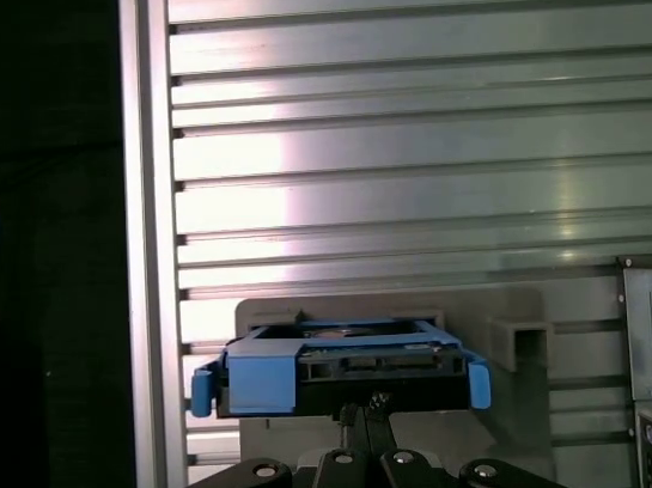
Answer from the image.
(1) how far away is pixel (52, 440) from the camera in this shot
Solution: 117.9 centimeters
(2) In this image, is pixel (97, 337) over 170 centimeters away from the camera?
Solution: No
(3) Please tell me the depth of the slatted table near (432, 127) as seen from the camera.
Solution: 34.1 centimeters
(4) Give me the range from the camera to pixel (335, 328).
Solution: 30.3 centimeters
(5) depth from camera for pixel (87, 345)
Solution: 118.7 centimeters
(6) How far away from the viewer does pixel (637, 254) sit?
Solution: 33.0 centimeters
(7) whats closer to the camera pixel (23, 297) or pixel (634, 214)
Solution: Pixel (634, 214)
